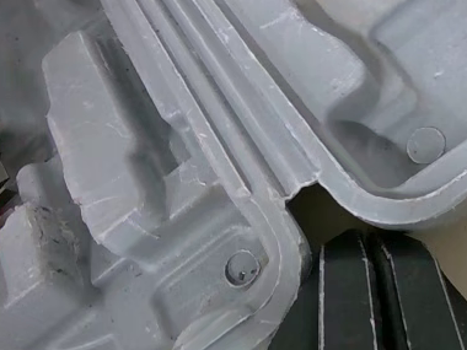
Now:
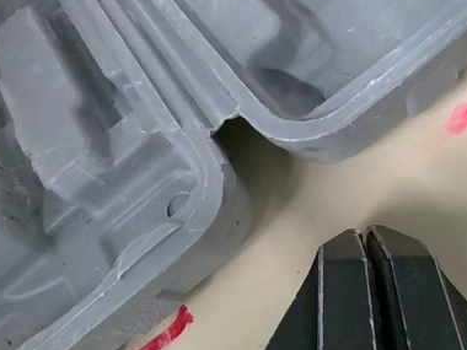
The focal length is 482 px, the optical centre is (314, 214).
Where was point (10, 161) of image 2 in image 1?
[57, 201]
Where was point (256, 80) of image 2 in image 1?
[335, 138]
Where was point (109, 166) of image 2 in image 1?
[165, 220]
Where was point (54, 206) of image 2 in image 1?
[103, 255]
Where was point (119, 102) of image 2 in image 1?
[175, 144]
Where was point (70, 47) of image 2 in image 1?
[122, 77]
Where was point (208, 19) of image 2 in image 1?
[280, 61]
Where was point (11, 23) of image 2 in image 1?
[60, 49]
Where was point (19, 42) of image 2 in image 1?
[68, 71]
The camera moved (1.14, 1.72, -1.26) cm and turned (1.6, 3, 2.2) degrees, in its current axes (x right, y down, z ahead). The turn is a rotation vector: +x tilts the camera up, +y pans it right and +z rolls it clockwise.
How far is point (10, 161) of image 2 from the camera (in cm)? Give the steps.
Match in image 1: (57, 201)
Lens distortion: small
Without the rotation = (57, 201) rotated by (-1.6, -3, -2.2) degrees = (24, 225)
Shift in y = 225 − 161 = 64 px
Pixels from centre = 225 − 214 = 11 px
Depth = (focal length × move down − pixels from centre × move ahead) ÷ shift = (482 × 1.72 − 11 × (-1.26)) ÷ 64 = (829.04 − (-13.86)) ÷ 64 = 842.9 ÷ 64 = 13.2 cm
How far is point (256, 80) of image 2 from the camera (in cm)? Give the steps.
Match in image 1: (335, 138)
Lens distortion: small
Without the rotation = (335, 138) rotated by (-1.6, -3, -2.2) degrees = (307, 152)
Shift in y = 152 − 80 = 72 px
Pixels from centre = 152 − 214 = -62 px
Depth = (focal length × move down − pixels from centre × move ahead) ÷ shift = (482 × 1.72 − (-62) × (-1.26)) ÷ 72 = (829.04 − 78.12) ÷ 72 = 750.92 ÷ 72 = 10.4 cm
